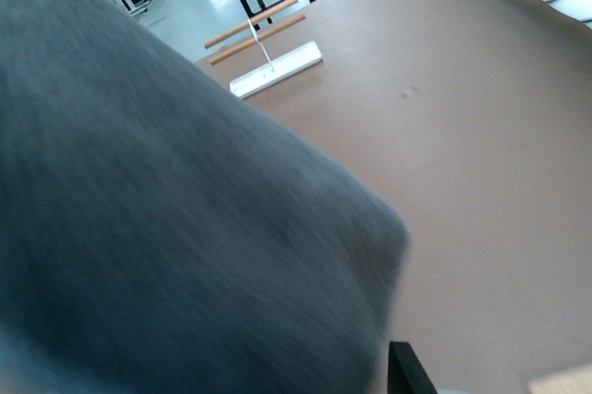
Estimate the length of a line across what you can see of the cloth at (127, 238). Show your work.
Actual size ≈ 9.6 cm
Edges: (31, 372), (232, 95)
Apparent size = √((232 - 31)² + (372 - 95)²) = 342 px
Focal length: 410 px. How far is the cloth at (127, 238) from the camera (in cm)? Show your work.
Distance from the camera = focal length · actual size / apparent size = 410 · 9.6 / 342 = 11.5 cm
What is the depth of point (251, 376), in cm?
12.0
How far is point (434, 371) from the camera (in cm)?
37.3
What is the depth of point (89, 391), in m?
0.10
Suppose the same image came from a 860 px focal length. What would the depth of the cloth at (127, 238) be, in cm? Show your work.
Distance from the camera = focal length · actual size / apparent size = 860 · 9.6 / 342 = 24.1 cm
